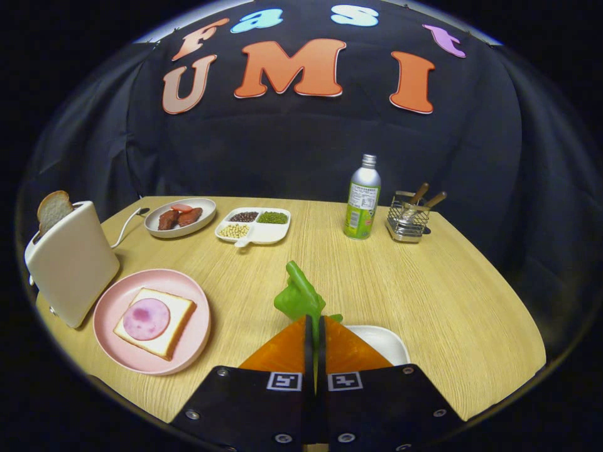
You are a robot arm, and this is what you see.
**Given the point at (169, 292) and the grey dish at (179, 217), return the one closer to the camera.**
point at (169, 292)

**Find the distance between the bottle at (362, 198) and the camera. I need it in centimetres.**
41.0

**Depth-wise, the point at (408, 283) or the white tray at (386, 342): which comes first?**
white tray at (386, 342)

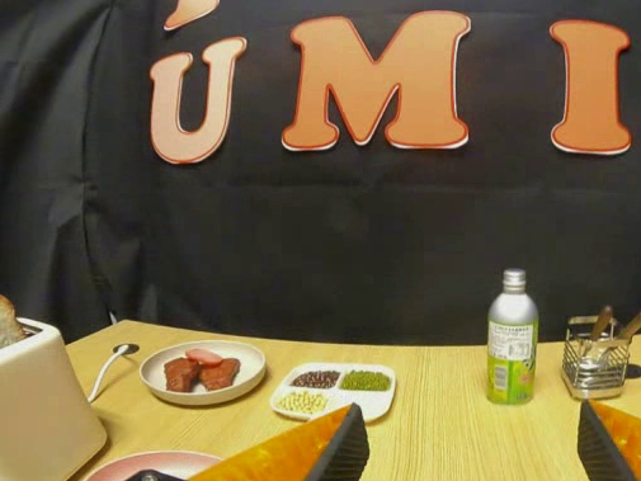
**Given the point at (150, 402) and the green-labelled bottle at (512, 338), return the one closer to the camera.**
green-labelled bottle at (512, 338)

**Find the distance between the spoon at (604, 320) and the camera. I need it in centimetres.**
37.1

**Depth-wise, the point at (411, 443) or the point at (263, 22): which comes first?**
point at (411, 443)

